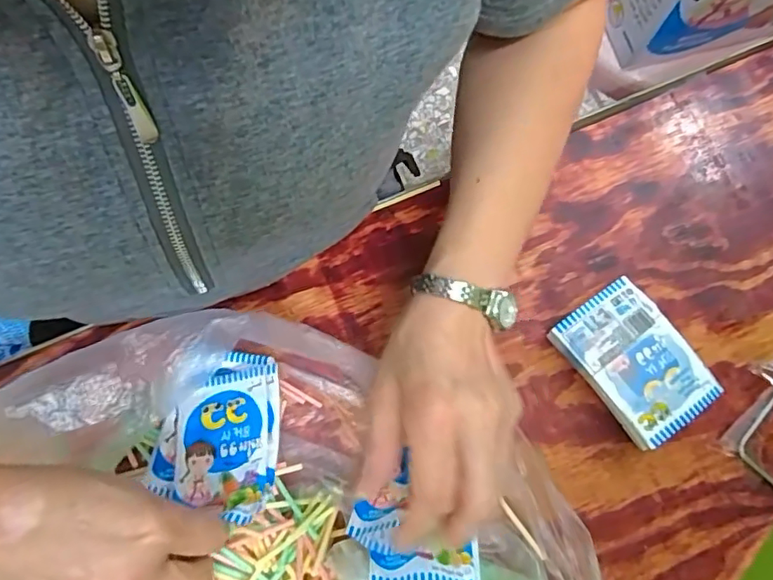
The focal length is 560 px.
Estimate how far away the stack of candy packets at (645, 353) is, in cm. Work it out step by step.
Edge pixels: (586, 301), (689, 425)
Physical size ≈ 11.8 cm
Apparent size = sqrt((689 - 586)^2 + (425 - 301)^2) = 161 px
Depth = focal length * physical size / apparent size = 560 * 11.8 / 161 = 41.0 cm
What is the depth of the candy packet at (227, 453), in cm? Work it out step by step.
Edge pixels: (241, 366), (237, 526)
Physical size ≈ 10.5 cm
Apparent size = sqrt((241 - 237)^2 + (526 - 366)^2) = 160 px
Depth = focal length * physical size / apparent size = 560 * 10.5 / 160 = 36.8 cm
